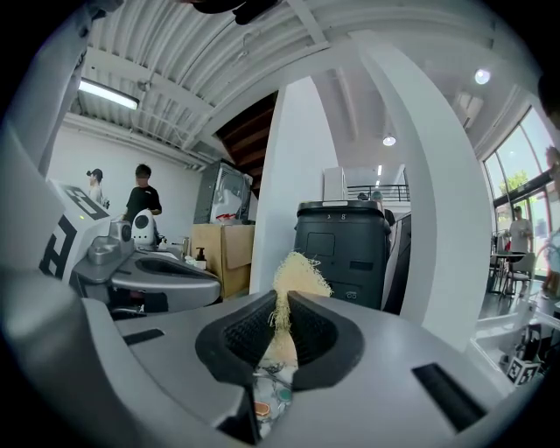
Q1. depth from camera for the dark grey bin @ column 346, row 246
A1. 67.3 cm, roughly.

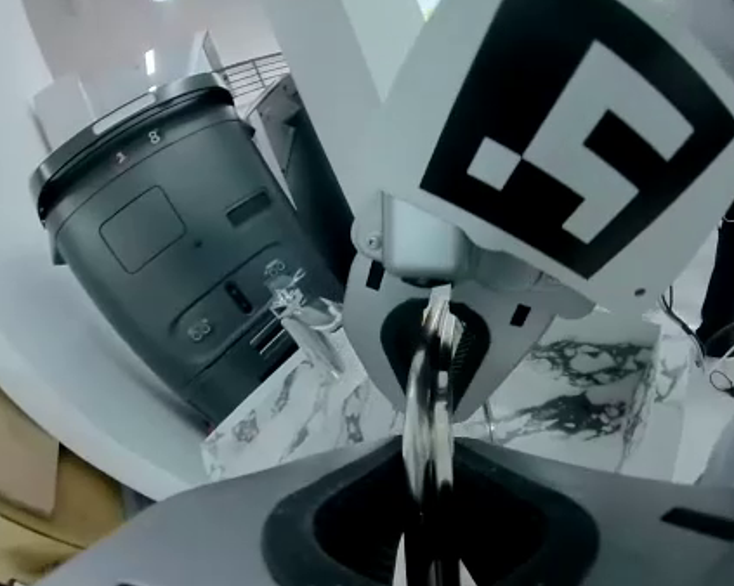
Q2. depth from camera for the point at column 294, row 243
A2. 73.5 cm, roughly.

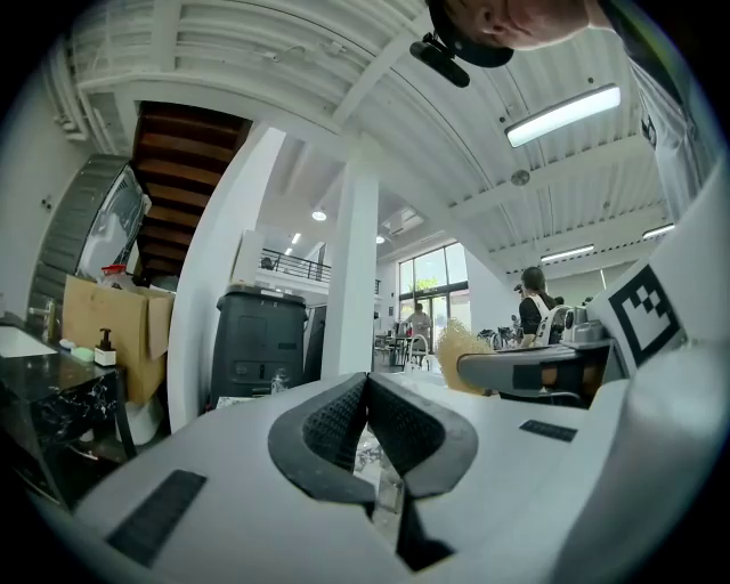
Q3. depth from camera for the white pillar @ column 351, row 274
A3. 102.9 cm, roughly.

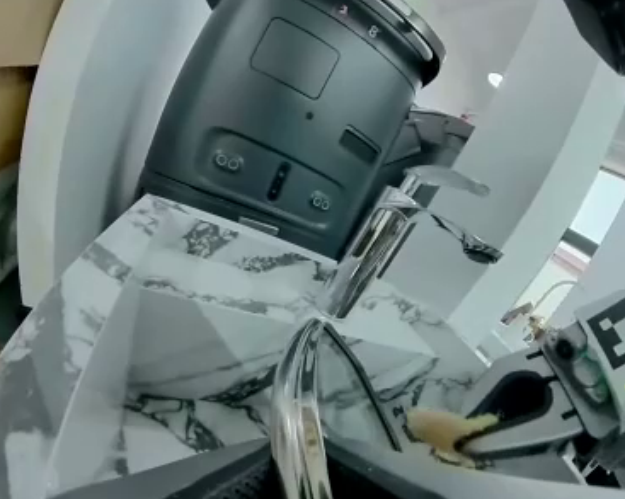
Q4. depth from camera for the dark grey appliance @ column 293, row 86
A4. 52.6 cm, roughly.

